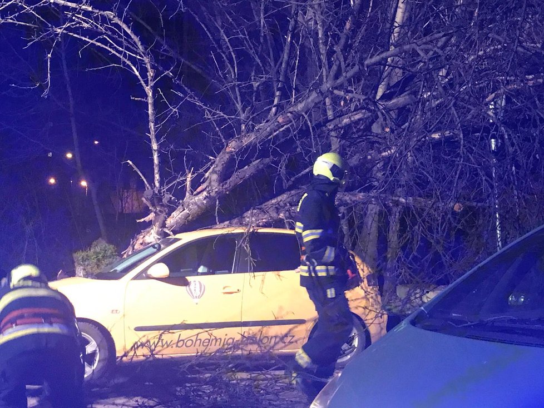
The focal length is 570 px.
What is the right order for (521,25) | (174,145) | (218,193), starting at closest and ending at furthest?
(521,25)
(218,193)
(174,145)

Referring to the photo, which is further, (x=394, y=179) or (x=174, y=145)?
(x=174, y=145)

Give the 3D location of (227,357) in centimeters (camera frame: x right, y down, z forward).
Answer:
(-44, 152, 566)

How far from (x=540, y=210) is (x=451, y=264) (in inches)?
40.1

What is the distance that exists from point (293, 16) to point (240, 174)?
2.02 m

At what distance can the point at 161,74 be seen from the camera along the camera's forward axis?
732cm

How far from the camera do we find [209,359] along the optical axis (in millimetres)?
5660

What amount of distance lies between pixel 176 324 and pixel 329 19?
3695 mm

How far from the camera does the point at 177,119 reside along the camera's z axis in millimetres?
8695

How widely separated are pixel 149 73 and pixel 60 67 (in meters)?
4.22

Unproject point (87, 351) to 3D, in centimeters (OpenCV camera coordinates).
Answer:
(-179, 142, 552)

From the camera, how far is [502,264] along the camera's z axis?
3.57 metres

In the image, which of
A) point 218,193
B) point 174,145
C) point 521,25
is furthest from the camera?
point 174,145

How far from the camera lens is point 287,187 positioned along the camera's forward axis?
22.5 ft

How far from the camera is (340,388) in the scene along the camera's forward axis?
2865 millimetres

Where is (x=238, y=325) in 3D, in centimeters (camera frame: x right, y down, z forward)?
(-33, 122, 570)

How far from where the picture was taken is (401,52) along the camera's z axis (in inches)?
231

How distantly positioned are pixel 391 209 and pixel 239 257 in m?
1.79

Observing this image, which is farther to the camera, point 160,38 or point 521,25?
point 160,38

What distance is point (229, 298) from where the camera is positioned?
573 centimetres

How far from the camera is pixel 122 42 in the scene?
7.34 metres

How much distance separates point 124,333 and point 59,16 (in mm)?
4872

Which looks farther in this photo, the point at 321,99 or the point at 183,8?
the point at 183,8
